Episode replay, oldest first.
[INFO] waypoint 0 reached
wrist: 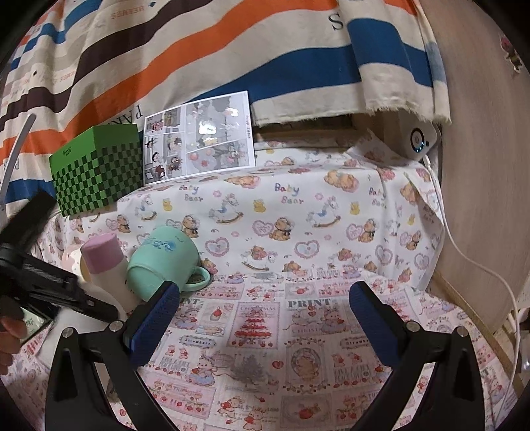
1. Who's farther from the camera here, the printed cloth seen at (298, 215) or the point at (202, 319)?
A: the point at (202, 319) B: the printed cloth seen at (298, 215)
B
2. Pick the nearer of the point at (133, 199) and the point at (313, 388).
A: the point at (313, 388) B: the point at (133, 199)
A
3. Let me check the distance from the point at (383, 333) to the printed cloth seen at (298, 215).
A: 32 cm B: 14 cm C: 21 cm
C
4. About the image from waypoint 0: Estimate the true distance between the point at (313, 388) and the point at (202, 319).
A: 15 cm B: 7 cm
A
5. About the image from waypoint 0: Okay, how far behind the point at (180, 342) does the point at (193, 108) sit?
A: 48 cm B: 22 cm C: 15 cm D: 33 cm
C
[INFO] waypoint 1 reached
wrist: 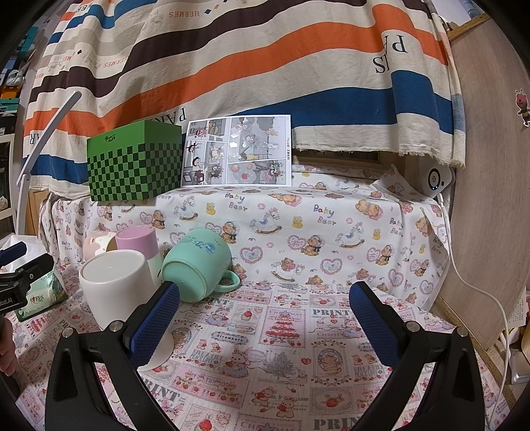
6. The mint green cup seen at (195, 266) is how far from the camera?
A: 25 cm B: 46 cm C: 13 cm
A
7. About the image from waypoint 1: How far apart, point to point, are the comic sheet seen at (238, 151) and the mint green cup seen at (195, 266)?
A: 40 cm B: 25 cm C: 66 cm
B
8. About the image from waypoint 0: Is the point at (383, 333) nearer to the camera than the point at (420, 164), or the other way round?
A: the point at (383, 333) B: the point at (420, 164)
A
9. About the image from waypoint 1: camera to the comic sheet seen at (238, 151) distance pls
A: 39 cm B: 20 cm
A
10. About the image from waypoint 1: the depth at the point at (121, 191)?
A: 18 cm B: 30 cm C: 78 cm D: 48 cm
B
